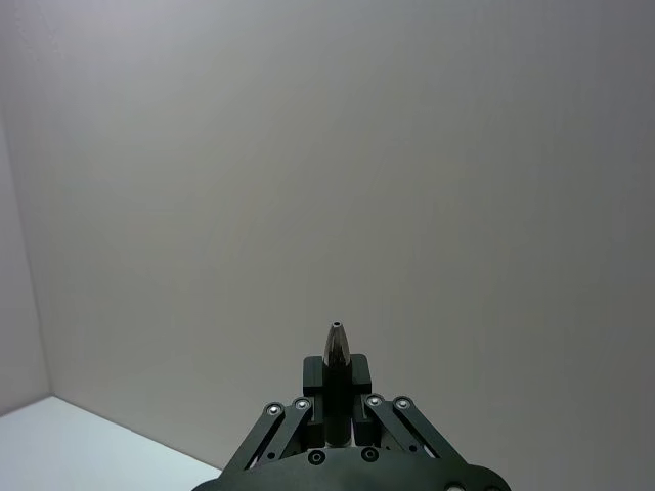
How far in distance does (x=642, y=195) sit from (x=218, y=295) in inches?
16.46

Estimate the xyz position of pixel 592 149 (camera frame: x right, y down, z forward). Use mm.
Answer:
(175, -63, 262)

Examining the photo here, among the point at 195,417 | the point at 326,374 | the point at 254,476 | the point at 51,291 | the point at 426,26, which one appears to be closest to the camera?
the point at 254,476

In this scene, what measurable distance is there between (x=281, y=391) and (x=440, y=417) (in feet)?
0.602

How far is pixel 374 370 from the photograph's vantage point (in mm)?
388

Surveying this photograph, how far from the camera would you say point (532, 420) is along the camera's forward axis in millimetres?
312

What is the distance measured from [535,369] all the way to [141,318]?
501 millimetres

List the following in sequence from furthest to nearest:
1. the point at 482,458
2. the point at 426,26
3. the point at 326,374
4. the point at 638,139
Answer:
the point at 482,458, the point at 426,26, the point at 638,139, the point at 326,374

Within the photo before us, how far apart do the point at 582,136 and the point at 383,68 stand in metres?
0.159

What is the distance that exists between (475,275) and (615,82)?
0.157 metres

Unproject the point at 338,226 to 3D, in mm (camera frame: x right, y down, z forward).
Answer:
(13, -18, 385)

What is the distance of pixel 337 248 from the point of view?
38.9 centimetres

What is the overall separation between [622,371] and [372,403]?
0.239 meters

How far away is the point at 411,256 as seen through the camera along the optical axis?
34.8cm

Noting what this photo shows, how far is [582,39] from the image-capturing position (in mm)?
253

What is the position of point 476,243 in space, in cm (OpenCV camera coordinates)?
(11.9, -0.1, 31.6)

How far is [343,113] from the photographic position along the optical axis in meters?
0.360

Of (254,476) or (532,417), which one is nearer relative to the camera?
(254,476)

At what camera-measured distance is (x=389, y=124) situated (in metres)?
0.339

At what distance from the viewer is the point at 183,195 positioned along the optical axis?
48.8cm

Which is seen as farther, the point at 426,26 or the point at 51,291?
the point at 51,291

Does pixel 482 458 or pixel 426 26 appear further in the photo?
pixel 482 458

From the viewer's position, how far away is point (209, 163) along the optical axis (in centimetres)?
45.8
